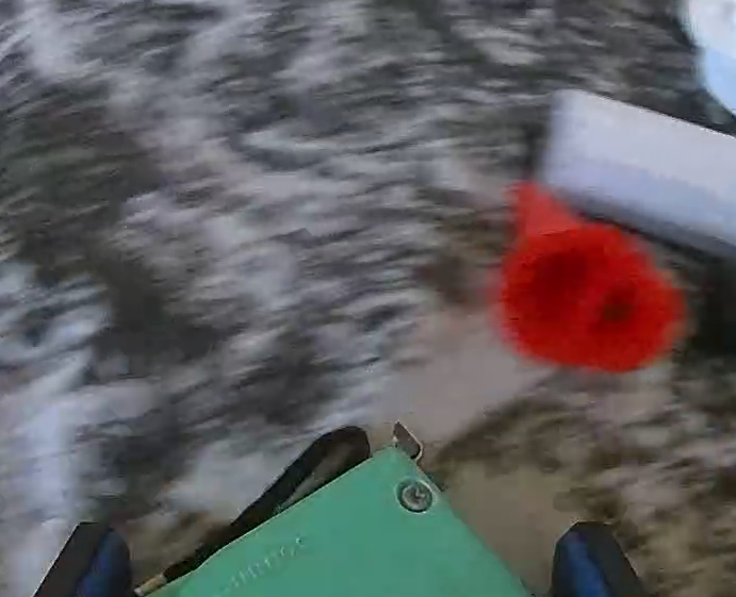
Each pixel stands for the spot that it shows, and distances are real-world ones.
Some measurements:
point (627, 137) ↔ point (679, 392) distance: 2.2 inches
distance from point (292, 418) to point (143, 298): 1.6 inches
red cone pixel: (584, 288)
